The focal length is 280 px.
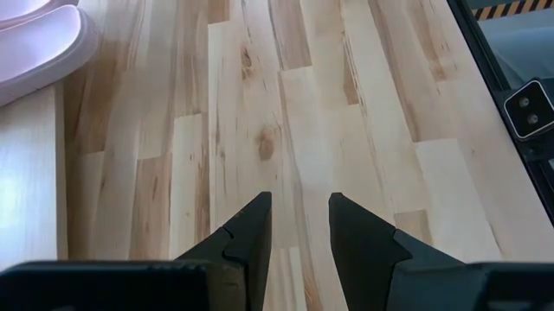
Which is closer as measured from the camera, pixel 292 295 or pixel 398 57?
pixel 292 295

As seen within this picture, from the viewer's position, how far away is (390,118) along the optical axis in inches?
12.13

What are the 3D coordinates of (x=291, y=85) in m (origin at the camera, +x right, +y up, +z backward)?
(0.015, 0.088, -0.340)

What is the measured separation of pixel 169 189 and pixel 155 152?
0.170 feet

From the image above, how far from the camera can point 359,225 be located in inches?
3.03

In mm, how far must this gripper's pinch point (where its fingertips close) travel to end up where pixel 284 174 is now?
192

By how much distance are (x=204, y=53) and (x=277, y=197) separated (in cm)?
22.5

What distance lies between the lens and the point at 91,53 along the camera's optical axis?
1.079 ft

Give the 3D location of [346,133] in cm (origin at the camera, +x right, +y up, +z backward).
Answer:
(7.5, 2.7, -30.9)

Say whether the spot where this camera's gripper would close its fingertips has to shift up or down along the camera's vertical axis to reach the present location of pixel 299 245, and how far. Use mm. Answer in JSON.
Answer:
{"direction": "down", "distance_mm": 68}

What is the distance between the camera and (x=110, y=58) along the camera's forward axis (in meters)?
0.399

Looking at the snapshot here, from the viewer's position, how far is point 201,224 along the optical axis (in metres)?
0.295

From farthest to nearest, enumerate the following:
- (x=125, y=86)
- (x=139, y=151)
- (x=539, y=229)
(x=125, y=86) > (x=139, y=151) > (x=539, y=229)

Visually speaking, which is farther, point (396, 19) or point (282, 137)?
point (396, 19)

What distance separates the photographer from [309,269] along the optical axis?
0.268m

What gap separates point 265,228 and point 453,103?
1.012 ft

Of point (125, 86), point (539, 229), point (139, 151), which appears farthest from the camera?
point (125, 86)

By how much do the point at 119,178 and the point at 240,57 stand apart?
21.1 cm

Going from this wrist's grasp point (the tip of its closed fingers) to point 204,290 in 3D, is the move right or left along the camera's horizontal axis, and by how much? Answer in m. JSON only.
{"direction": "left", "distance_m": 0.020}

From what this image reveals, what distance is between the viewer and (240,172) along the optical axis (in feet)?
1.013

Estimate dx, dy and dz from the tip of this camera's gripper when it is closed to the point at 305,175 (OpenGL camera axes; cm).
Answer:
(1.9, 0.0, -18.9)

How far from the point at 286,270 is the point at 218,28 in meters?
0.330

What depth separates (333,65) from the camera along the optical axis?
344mm

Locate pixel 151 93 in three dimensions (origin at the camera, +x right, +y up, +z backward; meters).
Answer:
(-0.167, 0.084, -0.365)

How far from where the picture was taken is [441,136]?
0.963 ft

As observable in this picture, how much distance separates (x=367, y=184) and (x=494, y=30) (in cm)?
25.2

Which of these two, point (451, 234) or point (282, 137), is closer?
point (451, 234)
